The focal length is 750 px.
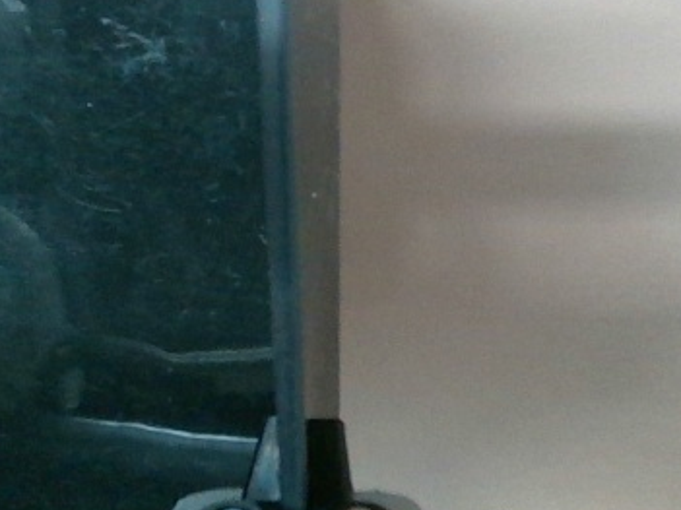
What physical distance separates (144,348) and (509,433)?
0.159 m

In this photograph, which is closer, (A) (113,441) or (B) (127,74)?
(B) (127,74)

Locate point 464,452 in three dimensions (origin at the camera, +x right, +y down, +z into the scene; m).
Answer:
(0.052, 0.083, 0.322)

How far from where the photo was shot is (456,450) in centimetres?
32.2

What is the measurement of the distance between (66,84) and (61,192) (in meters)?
0.033

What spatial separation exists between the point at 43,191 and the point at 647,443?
25.0cm

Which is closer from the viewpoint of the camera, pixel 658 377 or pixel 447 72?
pixel 447 72

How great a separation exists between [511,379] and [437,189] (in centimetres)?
8.5

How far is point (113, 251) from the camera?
0.229 meters

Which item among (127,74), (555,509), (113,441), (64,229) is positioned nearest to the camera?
(127,74)

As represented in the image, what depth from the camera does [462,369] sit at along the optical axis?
311mm

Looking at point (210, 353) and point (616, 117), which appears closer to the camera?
point (210, 353)

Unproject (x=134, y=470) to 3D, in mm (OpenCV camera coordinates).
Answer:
(-67, 70, 253)

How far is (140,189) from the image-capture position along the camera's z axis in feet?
0.722

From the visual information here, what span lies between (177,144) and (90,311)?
62mm

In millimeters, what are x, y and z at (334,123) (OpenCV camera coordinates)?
(-1, -28, 156)

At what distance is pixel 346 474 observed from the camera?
0.462 ft

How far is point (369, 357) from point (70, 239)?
0.136m

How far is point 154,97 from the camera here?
0.209 m

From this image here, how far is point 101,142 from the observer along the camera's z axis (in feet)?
0.708

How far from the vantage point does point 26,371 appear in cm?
24.7

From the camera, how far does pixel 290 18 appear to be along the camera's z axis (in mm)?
99

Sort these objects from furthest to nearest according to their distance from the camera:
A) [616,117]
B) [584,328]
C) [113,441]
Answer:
[584,328] > [616,117] > [113,441]
